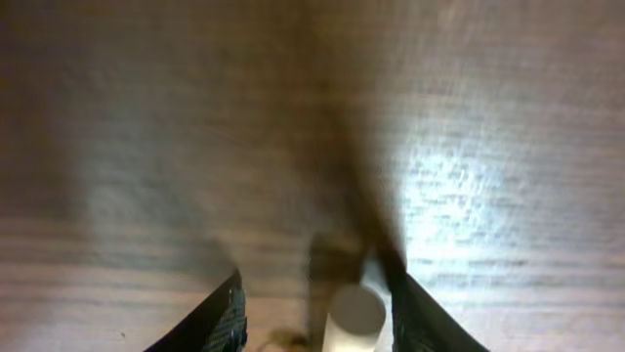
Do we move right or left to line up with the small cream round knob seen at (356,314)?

Pretty sure it's right.

